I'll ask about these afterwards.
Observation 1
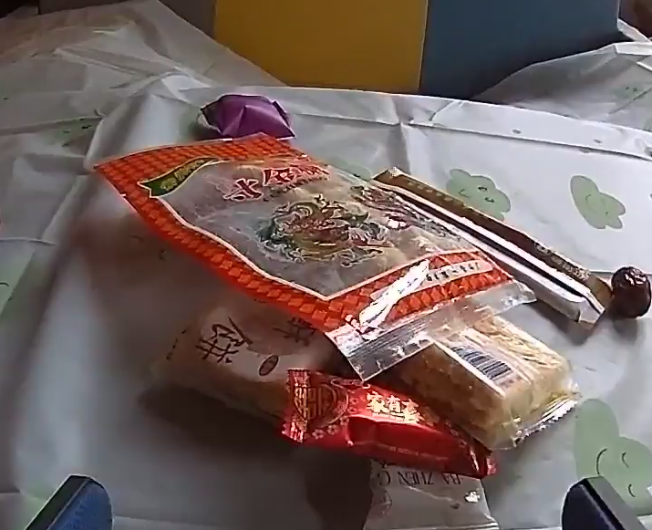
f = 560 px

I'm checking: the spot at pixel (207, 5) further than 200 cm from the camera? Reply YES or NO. NO
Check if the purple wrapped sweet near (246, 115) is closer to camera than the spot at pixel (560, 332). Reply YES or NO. NO
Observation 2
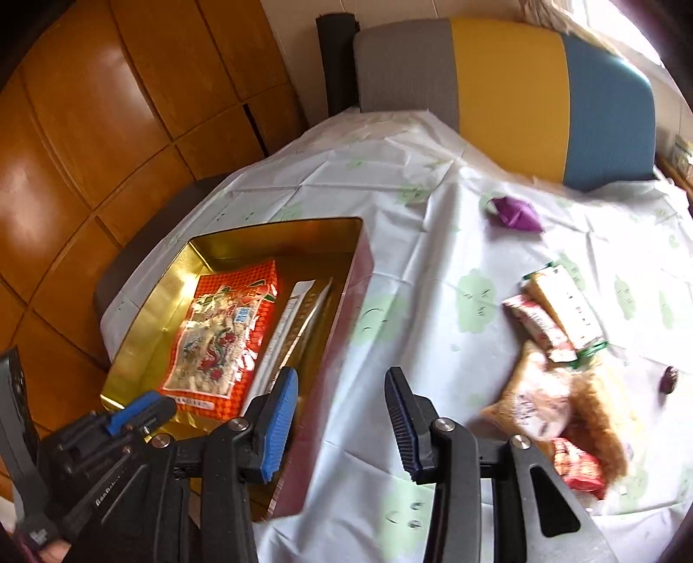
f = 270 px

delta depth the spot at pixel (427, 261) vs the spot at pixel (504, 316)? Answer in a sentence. The spot at pixel (427, 261) is farther from the camera than the spot at pixel (504, 316) by 5.5 cm.
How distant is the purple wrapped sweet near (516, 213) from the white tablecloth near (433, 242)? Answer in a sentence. A straight line from the white tablecloth near (433, 242) to the purple wrapped sweet near (516, 213) would be 11.3 cm long.
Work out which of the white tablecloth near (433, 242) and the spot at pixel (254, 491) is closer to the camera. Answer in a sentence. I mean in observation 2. Looking at the white tablecloth near (433, 242) and the spot at pixel (254, 491), the camera sits closer to the spot at pixel (254, 491).
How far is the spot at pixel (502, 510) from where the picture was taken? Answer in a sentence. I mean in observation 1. Looking through the camera, the spot at pixel (502, 510) is about 19.9 cm away.
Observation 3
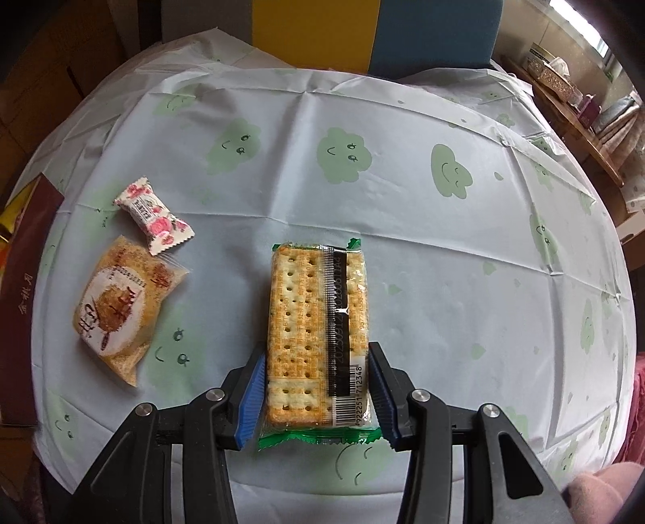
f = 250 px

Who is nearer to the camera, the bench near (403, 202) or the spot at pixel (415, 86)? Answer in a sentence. Comparing the bench near (403, 202) with the spot at pixel (415, 86), the nearer to the camera is the bench near (403, 202).
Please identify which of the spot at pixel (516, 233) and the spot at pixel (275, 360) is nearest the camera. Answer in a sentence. Of the spot at pixel (516, 233) and the spot at pixel (275, 360), the lower depth value goes to the spot at pixel (275, 360).
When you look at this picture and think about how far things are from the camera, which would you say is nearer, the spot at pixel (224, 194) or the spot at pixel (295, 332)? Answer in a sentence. Between the spot at pixel (224, 194) and the spot at pixel (295, 332), the lens is nearest to the spot at pixel (295, 332).
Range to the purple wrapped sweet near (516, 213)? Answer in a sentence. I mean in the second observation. The purple wrapped sweet near (516, 213) is at a depth of 24.9 cm.
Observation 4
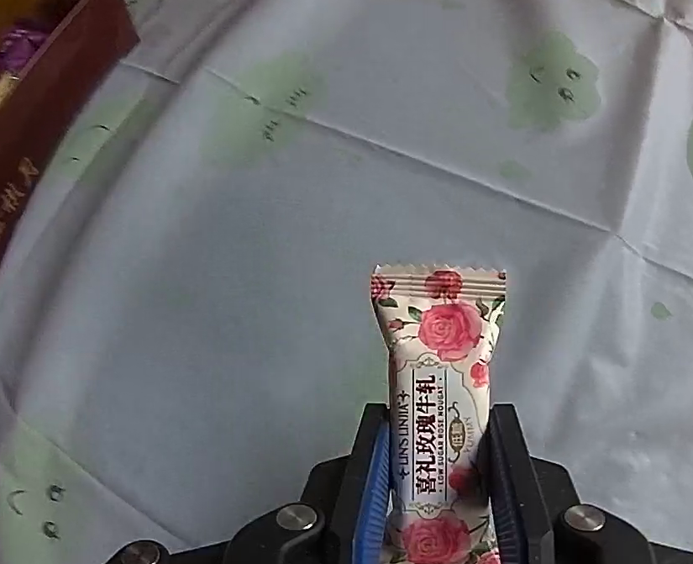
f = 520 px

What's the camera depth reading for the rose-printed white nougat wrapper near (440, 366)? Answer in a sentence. In this image, the depth of the rose-printed white nougat wrapper near (440, 366) is roughly 11.5 cm.
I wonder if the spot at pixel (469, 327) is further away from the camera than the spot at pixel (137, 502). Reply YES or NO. NO
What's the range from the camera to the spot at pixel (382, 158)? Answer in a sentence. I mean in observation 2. The spot at pixel (382, 158) is at a depth of 44.7 cm.
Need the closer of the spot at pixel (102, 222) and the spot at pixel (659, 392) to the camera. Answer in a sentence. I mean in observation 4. Measured from the camera, the closer of the spot at pixel (102, 222) and the spot at pixel (659, 392) is the spot at pixel (659, 392).
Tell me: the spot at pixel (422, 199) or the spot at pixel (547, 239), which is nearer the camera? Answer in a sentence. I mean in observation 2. Between the spot at pixel (422, 199) and the spot at pixel (547, 239), the one closer to the camera is the spot at pixel (547, 239).
